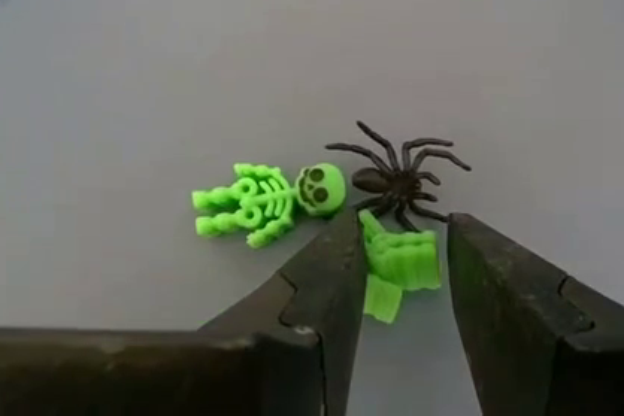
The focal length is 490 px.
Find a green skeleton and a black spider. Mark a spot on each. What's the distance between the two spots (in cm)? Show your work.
Green skeleton: pixel (253, 205), depth ≈ 10.4 cm
Black spider: pixel (391, 179), depth ≈ 10.9 cm
Difference in the image plane ≈ 3.1 cm
Depth difference = 10.9 - 10.4 = 0.5 cm
Total distance = sqrt(difference in the image plane^2 + depth difference^2) = sqrt(3.1^2 + 0.5^2) = 3.1 cm
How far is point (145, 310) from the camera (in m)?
0.104
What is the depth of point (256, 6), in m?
0.118
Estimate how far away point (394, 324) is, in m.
0.104
